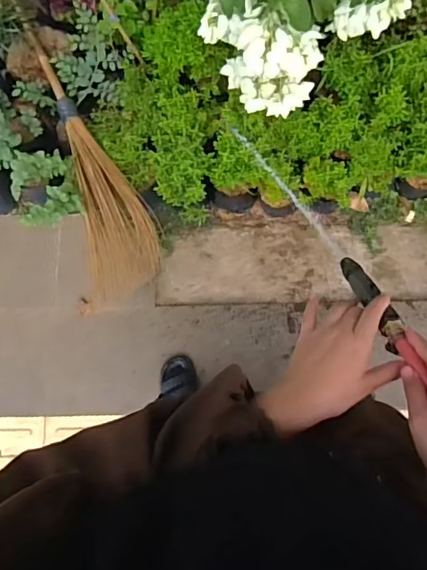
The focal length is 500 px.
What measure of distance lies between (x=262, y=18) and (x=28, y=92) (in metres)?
0.75

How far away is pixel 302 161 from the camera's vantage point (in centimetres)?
144.7

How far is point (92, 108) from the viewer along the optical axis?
4.829 feet

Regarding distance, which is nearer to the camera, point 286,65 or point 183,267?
point 286,65

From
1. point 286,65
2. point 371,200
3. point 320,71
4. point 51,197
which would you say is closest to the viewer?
point 286,65

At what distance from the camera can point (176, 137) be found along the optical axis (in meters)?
1.40

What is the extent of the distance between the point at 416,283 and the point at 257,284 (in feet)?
1.68

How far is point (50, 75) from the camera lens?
1472 millimetres

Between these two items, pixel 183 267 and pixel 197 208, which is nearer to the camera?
pixel 197 208

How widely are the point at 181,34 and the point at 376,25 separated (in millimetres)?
503

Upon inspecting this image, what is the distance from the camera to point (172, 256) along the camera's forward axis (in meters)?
1.59

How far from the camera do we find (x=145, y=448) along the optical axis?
0.41 m

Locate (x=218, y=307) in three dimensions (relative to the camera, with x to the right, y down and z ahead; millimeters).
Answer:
(19, 59, 1563)

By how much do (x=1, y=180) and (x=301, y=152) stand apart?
916mm

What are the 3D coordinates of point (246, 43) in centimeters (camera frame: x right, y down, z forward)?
(7.1, -51.6, 100.6)

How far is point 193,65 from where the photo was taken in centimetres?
128.3

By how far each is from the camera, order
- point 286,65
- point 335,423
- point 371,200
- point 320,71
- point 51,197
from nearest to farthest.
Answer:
1. point 335,423
2. point 286,65
3. point 51,197
4. point 320,71
5. point 371,200

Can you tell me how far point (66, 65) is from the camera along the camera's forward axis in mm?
1411

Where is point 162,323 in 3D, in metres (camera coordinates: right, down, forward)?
(-0.152, 0.105, 1.530)

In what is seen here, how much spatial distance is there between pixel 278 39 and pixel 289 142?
43.3cm

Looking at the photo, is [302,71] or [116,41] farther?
[116,41]

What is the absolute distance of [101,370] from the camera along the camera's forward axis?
5.015ft

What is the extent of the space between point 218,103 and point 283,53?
0.49 metres
